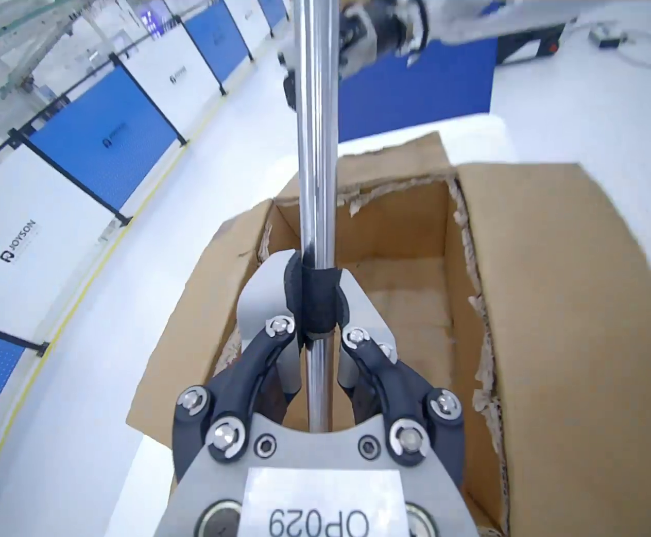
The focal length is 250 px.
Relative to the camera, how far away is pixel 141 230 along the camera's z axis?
2.33m

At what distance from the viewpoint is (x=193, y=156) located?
293.5 cm

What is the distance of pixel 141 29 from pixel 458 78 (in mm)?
4150

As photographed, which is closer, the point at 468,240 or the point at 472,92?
the point at 468,240

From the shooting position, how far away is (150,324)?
1510mm

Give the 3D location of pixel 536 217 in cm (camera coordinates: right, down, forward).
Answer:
(17.7, -4.3, 20.6)

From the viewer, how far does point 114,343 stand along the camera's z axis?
1.53m

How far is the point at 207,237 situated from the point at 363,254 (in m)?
1.75

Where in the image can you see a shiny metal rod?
(318, 126)

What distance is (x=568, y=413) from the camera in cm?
13.1

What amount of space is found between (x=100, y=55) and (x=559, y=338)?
4.37 meters

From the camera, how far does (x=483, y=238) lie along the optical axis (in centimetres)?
20.9

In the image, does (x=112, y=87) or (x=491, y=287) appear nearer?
(x=491, y=287)

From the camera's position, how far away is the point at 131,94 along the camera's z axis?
2.61 m

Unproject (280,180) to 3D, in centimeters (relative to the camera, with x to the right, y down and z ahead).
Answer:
(-12.5, -24.2, 68.2)

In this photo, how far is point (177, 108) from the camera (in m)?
3.20

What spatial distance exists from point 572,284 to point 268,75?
484.1 centimetres

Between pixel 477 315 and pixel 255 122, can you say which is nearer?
pixel 477 315
